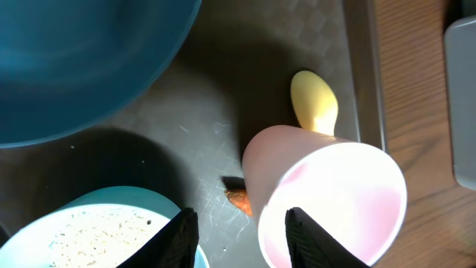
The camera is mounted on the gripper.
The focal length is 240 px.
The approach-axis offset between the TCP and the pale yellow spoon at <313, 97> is 0.098 meters.
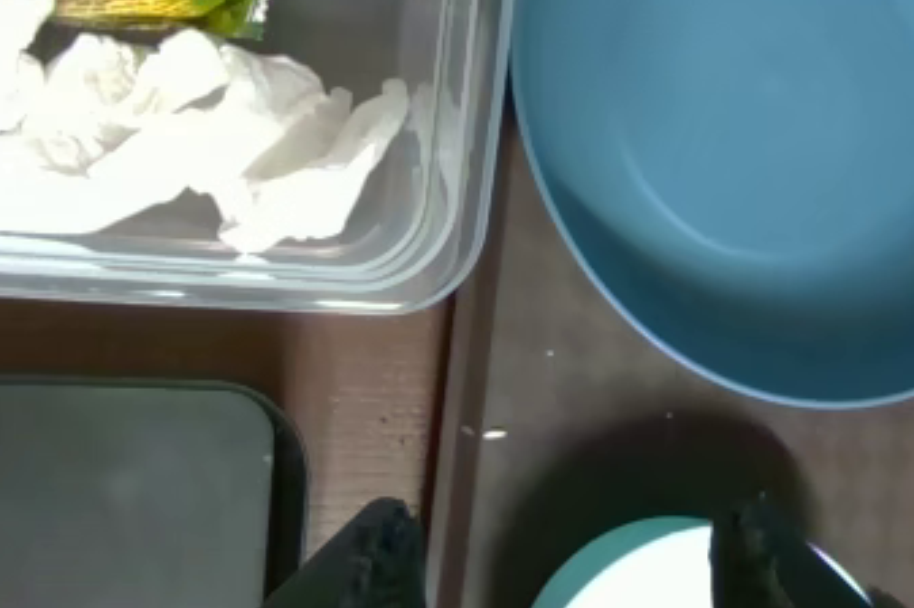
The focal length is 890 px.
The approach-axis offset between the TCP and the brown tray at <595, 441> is 0.158 meters.
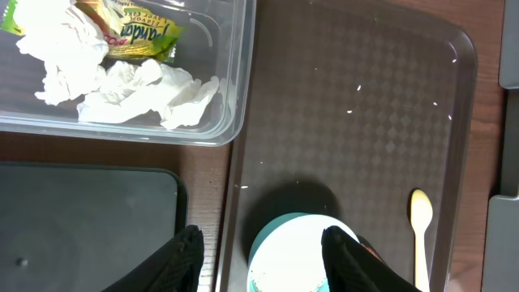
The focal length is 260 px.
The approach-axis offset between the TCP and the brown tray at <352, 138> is 0.209 meters.
